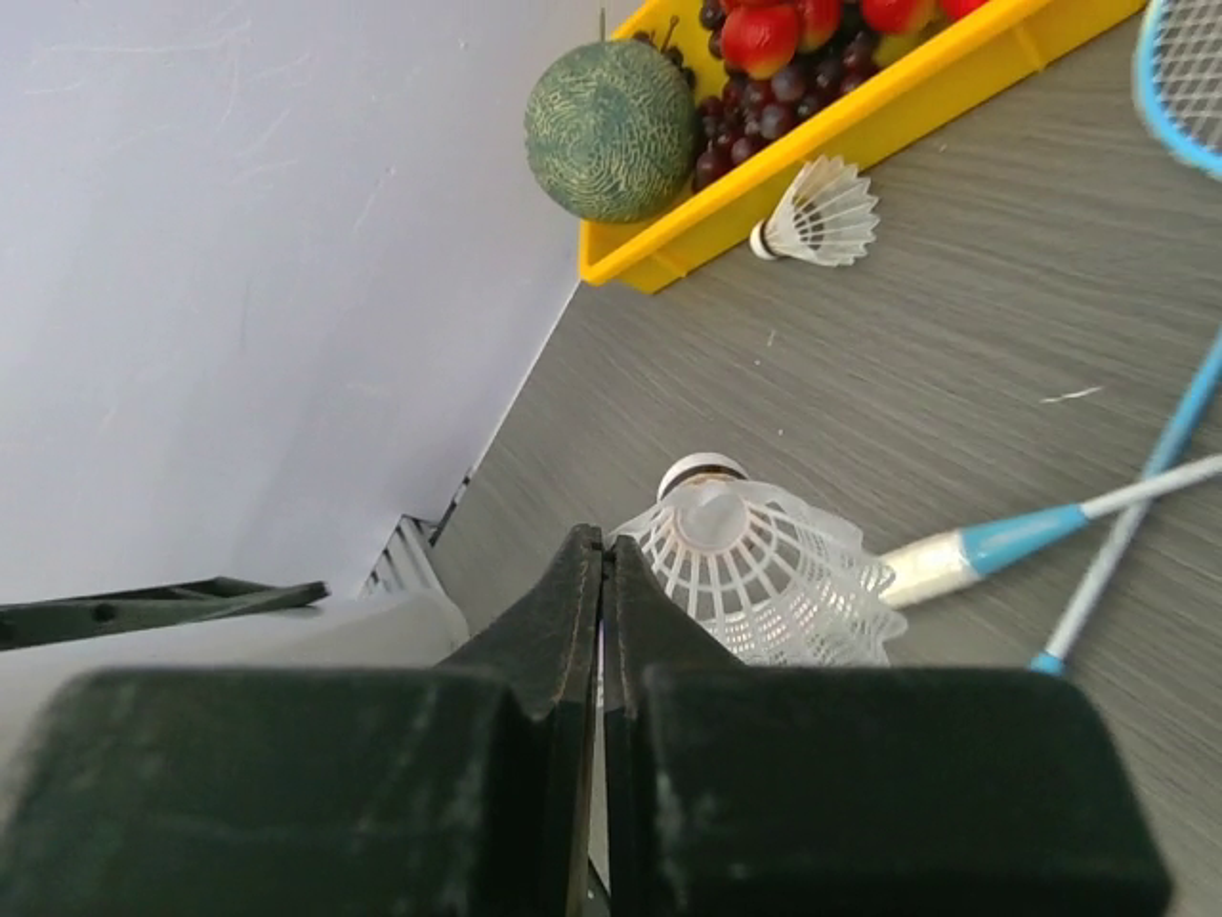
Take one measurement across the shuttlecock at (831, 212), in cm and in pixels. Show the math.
Real size ≈ 6.0 cm
Edge pixels: (796, 257), (860, 176)
Size in the image = sqrt((860 - 796)^2 + (257 - 176)^2) = 103 px
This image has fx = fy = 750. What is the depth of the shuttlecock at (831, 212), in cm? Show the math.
Depth = focal length * real size / size in the image = 750 * 6.0 / 103 = 43.7 cm
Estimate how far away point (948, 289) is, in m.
0.396
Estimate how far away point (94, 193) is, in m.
0.541
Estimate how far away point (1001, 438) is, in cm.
35.2
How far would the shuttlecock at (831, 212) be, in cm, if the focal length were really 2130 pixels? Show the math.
Depth = focal length * real size / size in the image = 2130 * 6.0 / 103 = 124.1 cm
